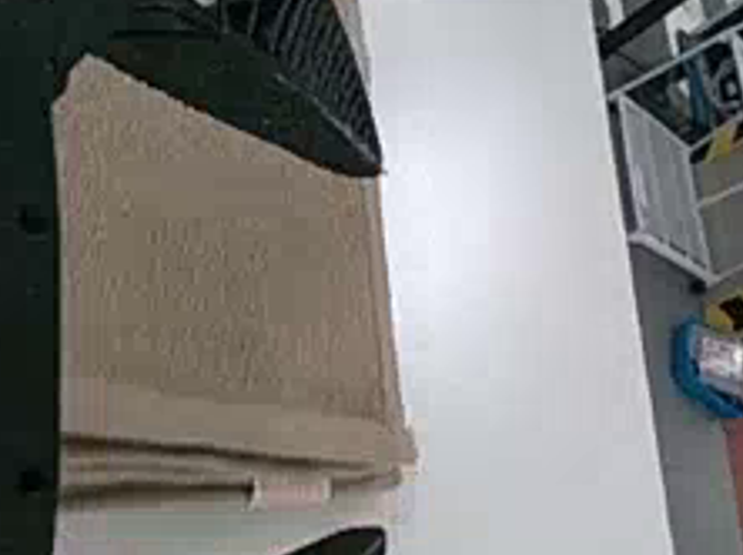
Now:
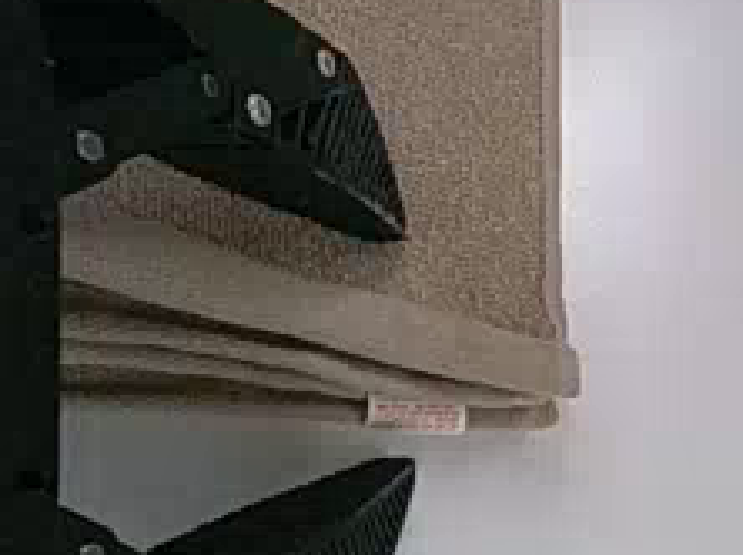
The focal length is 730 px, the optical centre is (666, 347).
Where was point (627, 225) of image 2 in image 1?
[451, 325]
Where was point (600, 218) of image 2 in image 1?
[428, 323]
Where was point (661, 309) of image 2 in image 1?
[484, 387]
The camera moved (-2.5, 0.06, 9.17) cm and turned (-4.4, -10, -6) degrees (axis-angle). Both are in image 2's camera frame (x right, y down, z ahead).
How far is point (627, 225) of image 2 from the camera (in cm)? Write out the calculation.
In image 1: (451, 325)
Lens distortion: small
Corrected for the turn = (451, 325) rotated by (4.4, 10, 6) degrees = (589, 255)
Disparity in x = 589 - 627 = -38 px
Pixels from centre = 589 - 666 = -77 px
Depth = (focal length × move right - pixels from centre × move ahead) / disparity = (730 × (-2.5) - (-77) × 9.17) / (-38) = (-1825 - (-706.09)) / (-38) = -1118.91 / (-38) = 29.4 cm
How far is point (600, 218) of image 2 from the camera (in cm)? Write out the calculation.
In image 1: (428, 323)
Lens distortion: small
Corrected for the turn = (428, 323) rotated by (4.4, 10, 6) degrees = (568, 251)
Disparity in y = 251 - 218 = 33 px
Pixels from centre = 251 - 347 = -96 px
Depth = (focal length × move down - pixels from centre × move ahead) / disparity = (730 × 0.06 - (-96) × 9.17) / 33 = (43.8 - (-880.32)) / 33 = 924.12 / 33 = 28.0 cm
